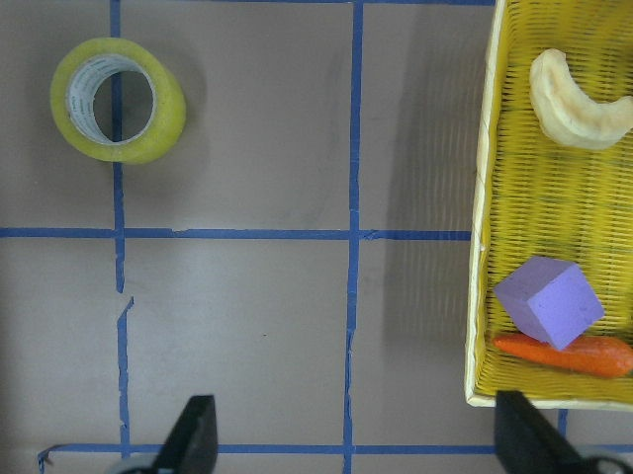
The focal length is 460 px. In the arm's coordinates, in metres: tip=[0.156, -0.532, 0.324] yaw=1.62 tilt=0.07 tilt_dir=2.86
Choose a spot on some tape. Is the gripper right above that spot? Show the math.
Tape: pixel (97, 58)
Where the gripper would land: (326, 281)
Error right in the picture ≈ -0.206 m
Error up in the picture ≈ 0.217 m
Picture right, in the arm's axes = (cos(yaw), sin(yaw)) = (cos(1.62), sin(1.62)) = (-0.049, 0.999)
Picture up, in the arm's axes = (-sin(yaw), cos(yaw)) = (-0.999, -0.049)
Move = error right · picture right + error up · picture up = -0.206 · (-0.049, 0.999) + 0.217 · (-0.999, -0.049) = (-0.207, -0.216) m
New position = tip + move = (0.156, -0.532) + (-0.207, -0.216) = (-0.051, -0.748) m
Length of the move = √((-0.207)² + (-0.216)²) = 0.299 m
Lined up (within 0.02 m)? 0.299 ≥ 0.02, so no
